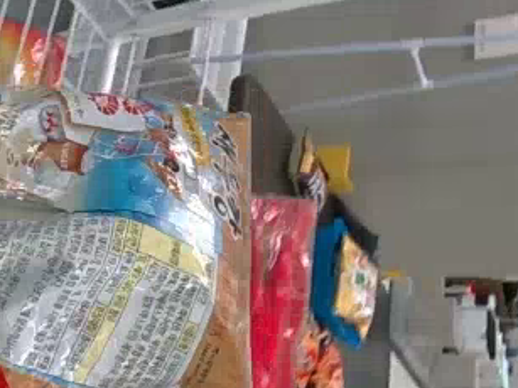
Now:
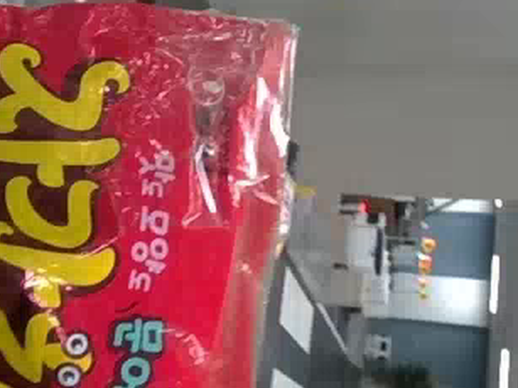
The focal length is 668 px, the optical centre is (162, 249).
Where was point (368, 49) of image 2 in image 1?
[433, 150]
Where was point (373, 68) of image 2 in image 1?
[439, 166]
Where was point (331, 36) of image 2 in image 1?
[399, 140]
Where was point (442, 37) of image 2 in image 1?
[501, 135]
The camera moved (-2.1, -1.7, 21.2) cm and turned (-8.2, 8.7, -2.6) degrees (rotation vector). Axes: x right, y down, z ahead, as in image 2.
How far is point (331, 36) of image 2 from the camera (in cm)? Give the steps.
In image 1: (399, 140)
Lens distortion: small
Without the rotation = (399, 140) rotated by (8.2, -8.7, 2.6) degrees = (302, 54)
Parallax in x = 302 − 331 = -29 px
Pixels from centre = 302 − 162 = 140 px
Depth = (focal length × move right − pixels from centre × move ahead) ÷ parallax = (668 × (-2.1) − 140 × 21.2) ÷ (-29) = (-1402.8 − 2968) ÷ (-29) = -4370.8 ÷ (-29) = 150.7 cm
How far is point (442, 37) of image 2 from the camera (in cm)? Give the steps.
In image 1: (501, 135)
Lens distortion: small
Without the rotation = (501, 135) rotated by (8.2, -8.7, 2.6) degrees = (397, 57)
Parallax in x = 397 − 442 = -45 px
Pixels from centre = 397 − 162 = 235 px
Depth = (focal length × move right − pixels from centre × move ahead) ÷ parallax = (668 × (-2.1) − 235 × 21.2) ÷ (-45) = (-1402.8 − 4982) ÷ (-45) = -6384.8 ÷ (-45) = 141.9 cm
